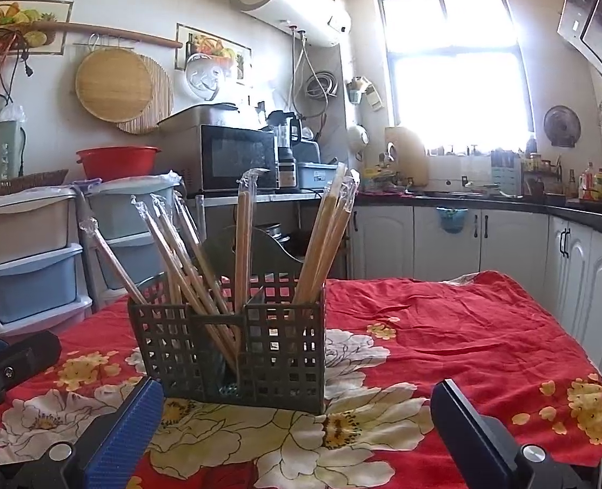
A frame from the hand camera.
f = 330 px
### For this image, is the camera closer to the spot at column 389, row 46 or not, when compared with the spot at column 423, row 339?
no

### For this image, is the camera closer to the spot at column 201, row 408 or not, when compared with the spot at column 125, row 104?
yes

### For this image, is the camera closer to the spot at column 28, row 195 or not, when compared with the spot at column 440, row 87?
yes

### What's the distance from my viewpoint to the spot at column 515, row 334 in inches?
13.6 inches

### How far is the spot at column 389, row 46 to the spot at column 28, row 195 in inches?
110.0 inches

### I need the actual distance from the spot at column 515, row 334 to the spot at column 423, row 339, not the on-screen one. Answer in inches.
4.9 inches

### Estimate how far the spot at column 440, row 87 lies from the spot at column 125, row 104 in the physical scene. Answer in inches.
87.5 inches

